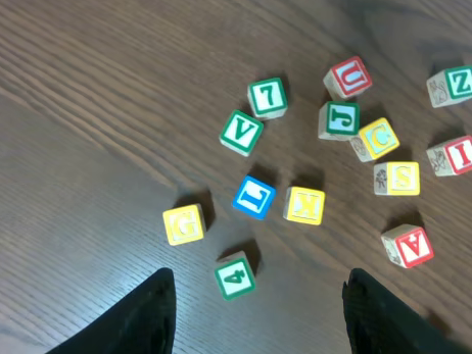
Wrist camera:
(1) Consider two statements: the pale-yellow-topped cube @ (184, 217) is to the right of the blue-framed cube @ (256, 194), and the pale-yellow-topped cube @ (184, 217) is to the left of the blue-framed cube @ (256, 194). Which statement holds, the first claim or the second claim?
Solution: the second claim
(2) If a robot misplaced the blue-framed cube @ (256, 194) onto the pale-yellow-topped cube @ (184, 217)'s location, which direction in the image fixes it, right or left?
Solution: right
